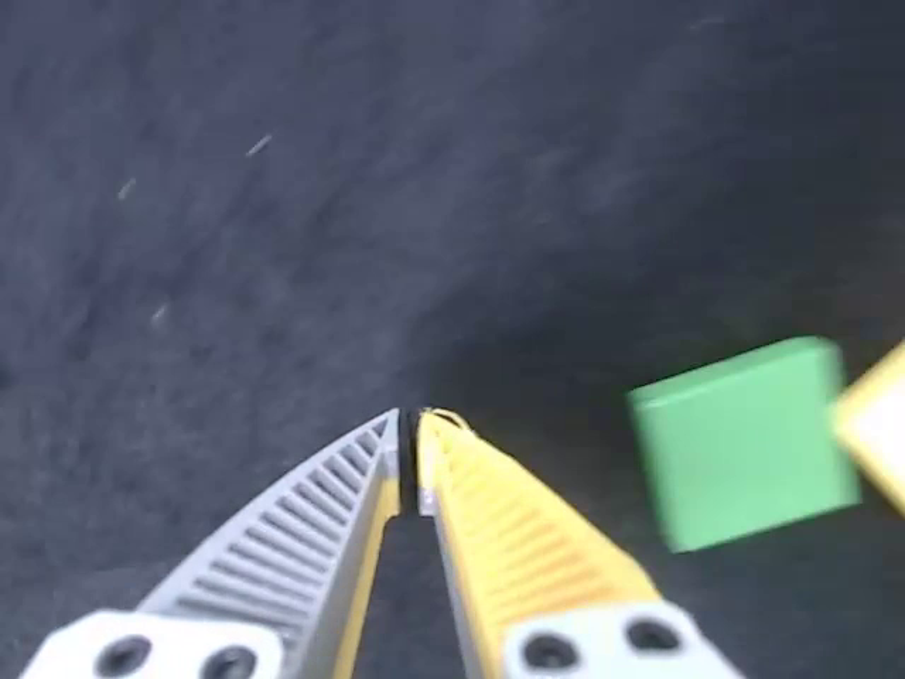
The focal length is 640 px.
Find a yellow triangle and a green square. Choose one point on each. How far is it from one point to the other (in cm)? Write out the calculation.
Yellow triangle: pixel (880, 440), depth ≈ 13.3 cm
Green square: pixel (743, 443), depth ≈ 12.6 cm
Offset across the image ≈ 3.2 cm
Depth offset = 13.3 - 12.6 = 0.7 cm
Distance = sqrt(offset across the image^2 + depth offset^2) = sqrt(3.2^2 + 0.7^2) = 3.3 cm
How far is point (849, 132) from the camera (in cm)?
11.5
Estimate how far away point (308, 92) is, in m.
0.116
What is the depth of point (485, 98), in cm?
11.5
